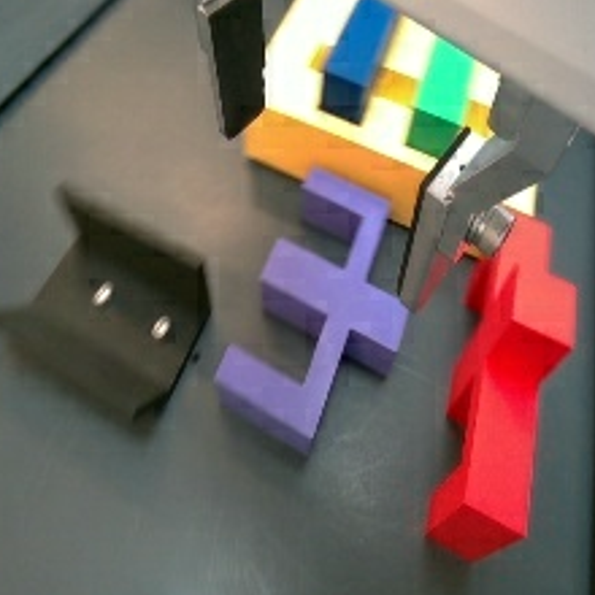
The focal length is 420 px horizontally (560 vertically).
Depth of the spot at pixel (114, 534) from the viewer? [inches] approx. 10.0 in
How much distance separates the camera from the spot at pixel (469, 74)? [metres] approx. 0.317 m
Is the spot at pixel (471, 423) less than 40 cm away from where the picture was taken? yep
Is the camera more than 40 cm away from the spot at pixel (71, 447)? nope
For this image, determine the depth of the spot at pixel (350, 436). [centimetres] approx. 28.4 cm
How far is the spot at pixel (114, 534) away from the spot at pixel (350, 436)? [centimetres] approx. 15.2 cm
